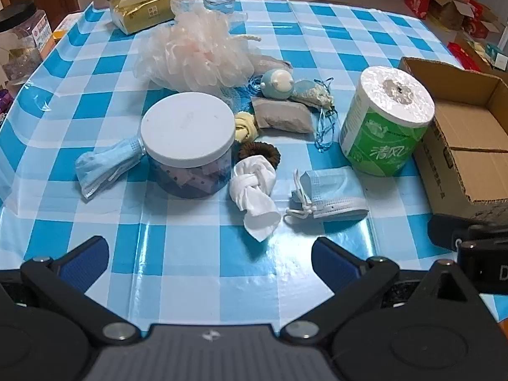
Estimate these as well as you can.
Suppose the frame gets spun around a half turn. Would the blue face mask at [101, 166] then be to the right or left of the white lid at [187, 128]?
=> Right.
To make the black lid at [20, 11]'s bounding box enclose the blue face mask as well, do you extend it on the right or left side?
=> Right.
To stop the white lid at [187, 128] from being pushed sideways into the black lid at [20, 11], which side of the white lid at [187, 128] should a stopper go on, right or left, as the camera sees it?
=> Left.
